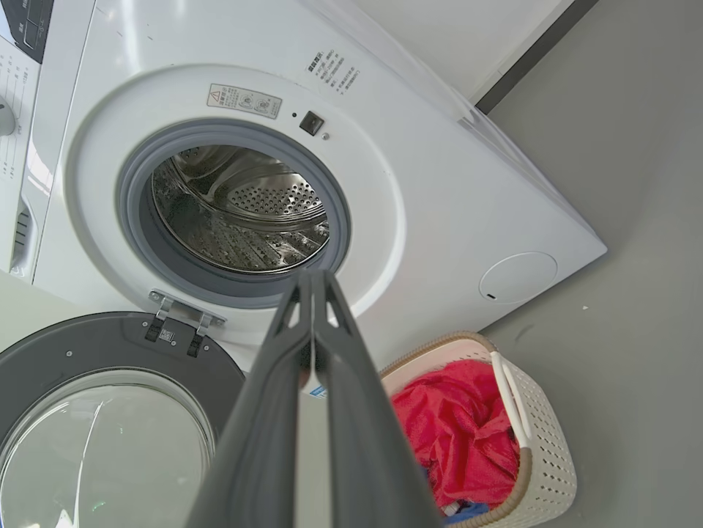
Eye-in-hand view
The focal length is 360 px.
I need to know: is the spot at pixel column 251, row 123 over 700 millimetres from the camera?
no
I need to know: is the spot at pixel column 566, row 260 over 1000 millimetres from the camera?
no
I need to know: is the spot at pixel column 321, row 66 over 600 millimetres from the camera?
no
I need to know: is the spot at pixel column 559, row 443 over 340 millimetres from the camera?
yes
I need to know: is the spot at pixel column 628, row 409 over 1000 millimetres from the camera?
no
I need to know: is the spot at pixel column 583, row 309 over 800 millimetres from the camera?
no
